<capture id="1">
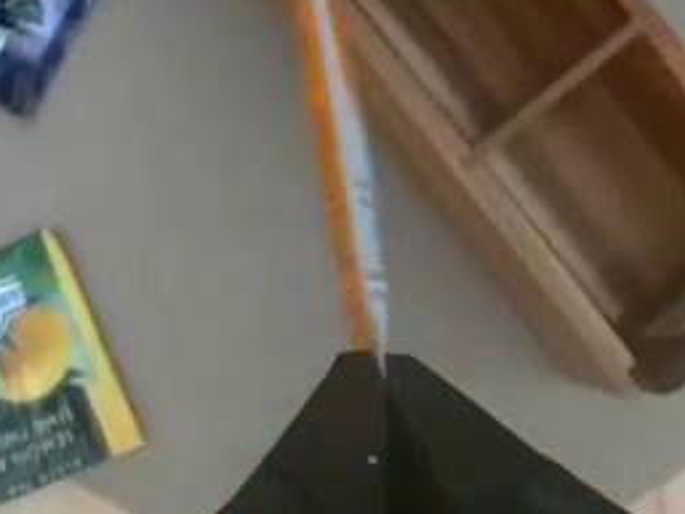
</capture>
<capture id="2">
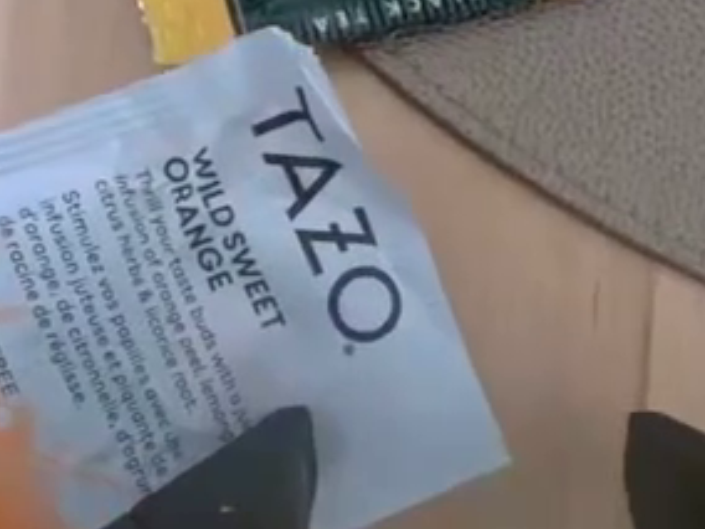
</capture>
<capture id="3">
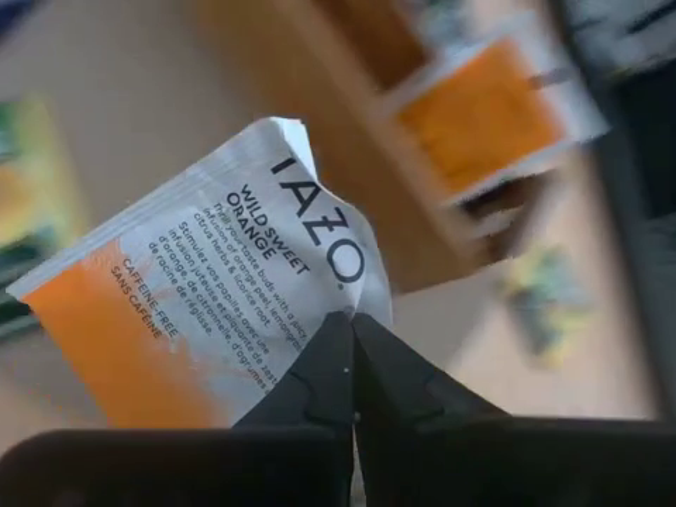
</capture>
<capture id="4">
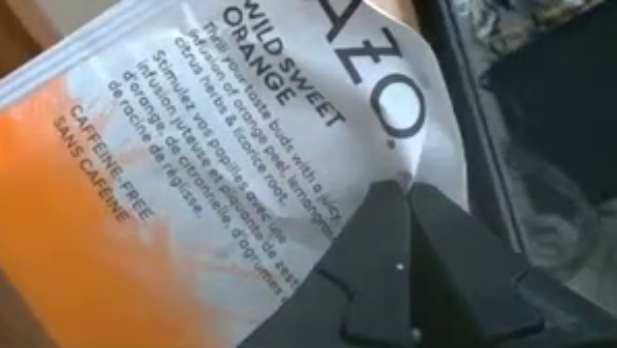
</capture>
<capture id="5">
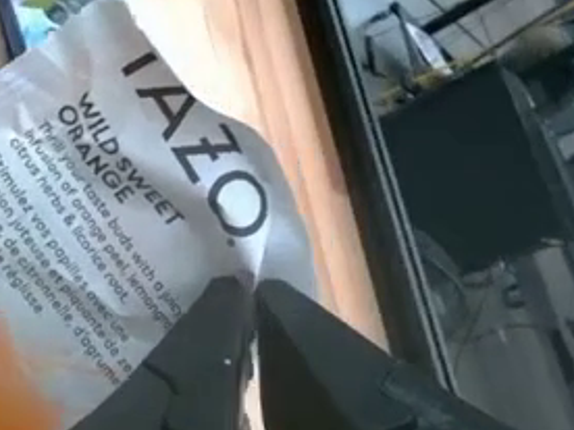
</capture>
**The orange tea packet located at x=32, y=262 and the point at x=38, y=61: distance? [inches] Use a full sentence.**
Going straight from the orange tea packet located at x=32, y=262 to the point at x=38, y=61 covers 1.2 inches.

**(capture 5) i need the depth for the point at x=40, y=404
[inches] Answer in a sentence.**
The distance from the camera to the point at x=40, y=404 comes out to 4.0 inches.

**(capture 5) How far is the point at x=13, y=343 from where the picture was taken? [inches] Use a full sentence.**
Along the camera's viewing axis, the point at x=13, y=343 is 3.9 inches out.

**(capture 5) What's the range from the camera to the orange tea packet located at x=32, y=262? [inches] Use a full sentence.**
From where the picture was taken, the orange tea packet located at x=32, y=262 is about 3.9 inches away.

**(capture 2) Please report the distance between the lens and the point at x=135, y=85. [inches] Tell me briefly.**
The camera depth at the point at x=135, y=85 is 4.1 inches.

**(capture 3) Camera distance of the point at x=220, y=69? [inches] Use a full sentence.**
The point at x=220, y=69 appears at a camera distance of 8.3 inches.

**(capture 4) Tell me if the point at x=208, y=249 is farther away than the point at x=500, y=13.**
No.

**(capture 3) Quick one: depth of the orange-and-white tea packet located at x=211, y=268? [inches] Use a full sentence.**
The z-distance from the camera to the orange-and-white tea packet located at x=211, y=268 is 4.2 inches.

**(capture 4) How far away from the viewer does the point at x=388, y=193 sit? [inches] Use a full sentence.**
The camera sees the point at x=388, y=193 at a depth of 4.0 inches.

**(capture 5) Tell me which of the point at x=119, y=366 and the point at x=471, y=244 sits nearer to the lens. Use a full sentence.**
Between the point at x=119, y=366 and the point at x=471, y=244, the one closer to the camera is the point at x=119, y=366.

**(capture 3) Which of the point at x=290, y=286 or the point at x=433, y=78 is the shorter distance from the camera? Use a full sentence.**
Of the point at x=290, y=286 and the point at x=433, y=78, the one in front from the camera's view is the point at x=290, y=286.

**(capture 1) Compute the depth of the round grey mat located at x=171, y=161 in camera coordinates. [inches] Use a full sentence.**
The round grey mat located at x=171, y=161 is at a depth of 11.1 inches.

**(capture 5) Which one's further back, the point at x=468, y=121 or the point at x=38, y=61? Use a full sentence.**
Between the point at x=468, y=121 and the point at x=38, y=61, the greater distance from the camera belongs to the point at x=468, y=121.

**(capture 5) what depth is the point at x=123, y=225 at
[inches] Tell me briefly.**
The depth of the point at x=123, y=225 is 4.0 inches.

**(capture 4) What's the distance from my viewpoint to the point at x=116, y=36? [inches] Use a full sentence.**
From where the picture was taken, the point at x=116, y=36 is about 4.3 inches away.

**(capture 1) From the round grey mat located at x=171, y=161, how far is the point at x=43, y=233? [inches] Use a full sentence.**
The distance of the round grey mat located at x=171, y=161 from the point at x=43, y=233 is about 1.9 inches.

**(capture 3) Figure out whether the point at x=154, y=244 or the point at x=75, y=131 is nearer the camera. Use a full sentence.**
Weighing the point at x=75, y=131 against the point at x=154, y=244 for camera distance, the nearer is the point at x=154, y=244.

